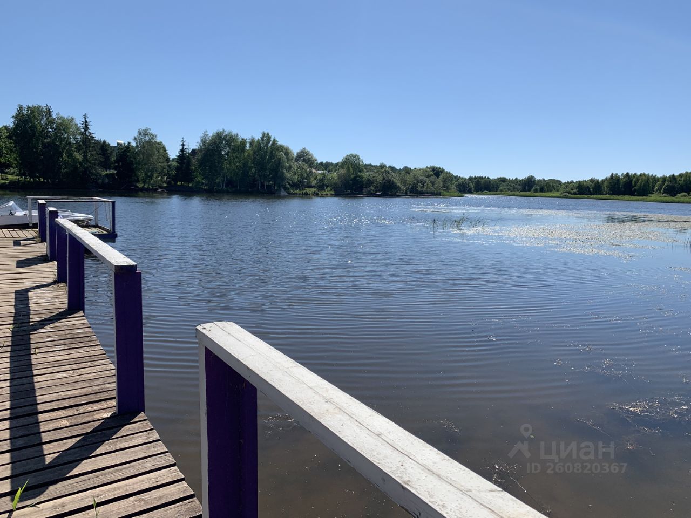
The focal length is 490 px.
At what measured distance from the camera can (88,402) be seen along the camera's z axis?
3.46 meters

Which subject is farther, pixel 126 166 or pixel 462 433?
pixel 126 166

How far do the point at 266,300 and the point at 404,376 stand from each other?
473cm

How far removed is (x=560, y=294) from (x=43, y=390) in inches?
423

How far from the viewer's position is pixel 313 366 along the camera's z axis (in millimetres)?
6578

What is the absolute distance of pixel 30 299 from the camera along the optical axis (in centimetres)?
597

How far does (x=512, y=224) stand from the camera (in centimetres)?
3575

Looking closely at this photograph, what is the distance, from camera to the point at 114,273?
3172mm

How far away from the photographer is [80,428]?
3.10m

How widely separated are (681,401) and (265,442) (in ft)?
16.4

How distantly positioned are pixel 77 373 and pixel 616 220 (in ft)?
148

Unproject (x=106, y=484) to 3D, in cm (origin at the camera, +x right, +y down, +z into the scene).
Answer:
(-126, 119, 256)

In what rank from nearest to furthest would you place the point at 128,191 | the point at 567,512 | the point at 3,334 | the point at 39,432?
the point at 39,432 < the point at 567,512 < the point at 3,334 < the point at 128,191

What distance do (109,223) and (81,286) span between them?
875 centimetres

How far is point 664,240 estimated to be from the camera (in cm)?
2445

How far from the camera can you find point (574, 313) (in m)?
9.69

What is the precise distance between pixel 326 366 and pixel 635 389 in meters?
3.97

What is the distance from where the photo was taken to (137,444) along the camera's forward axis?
2963 millimetres

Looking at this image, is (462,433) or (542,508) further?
(462,433)

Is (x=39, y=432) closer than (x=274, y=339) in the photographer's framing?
Yes

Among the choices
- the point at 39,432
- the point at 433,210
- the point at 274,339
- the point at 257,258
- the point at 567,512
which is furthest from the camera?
the point at 433,210

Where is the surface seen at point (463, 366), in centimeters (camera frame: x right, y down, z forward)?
(164, 149, 677)

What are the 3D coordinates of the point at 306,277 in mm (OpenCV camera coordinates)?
(-1052, 493, 13234)
